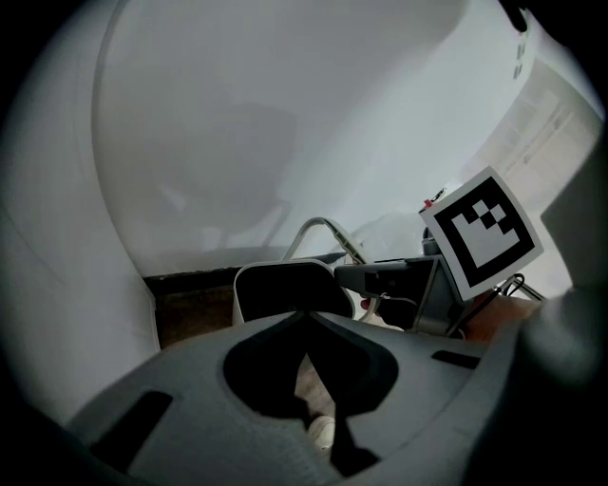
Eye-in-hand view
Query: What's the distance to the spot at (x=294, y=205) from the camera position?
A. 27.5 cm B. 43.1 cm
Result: A.
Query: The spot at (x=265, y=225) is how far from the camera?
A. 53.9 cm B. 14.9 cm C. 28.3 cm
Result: C.
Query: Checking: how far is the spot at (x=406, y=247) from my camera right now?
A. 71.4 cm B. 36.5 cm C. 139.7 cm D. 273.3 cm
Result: B.
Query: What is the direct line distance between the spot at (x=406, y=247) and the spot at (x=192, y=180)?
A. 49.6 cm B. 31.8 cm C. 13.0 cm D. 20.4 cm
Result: A.
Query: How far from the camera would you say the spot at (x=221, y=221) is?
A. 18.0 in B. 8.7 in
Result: B.
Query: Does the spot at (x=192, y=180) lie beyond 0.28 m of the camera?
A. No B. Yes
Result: A.
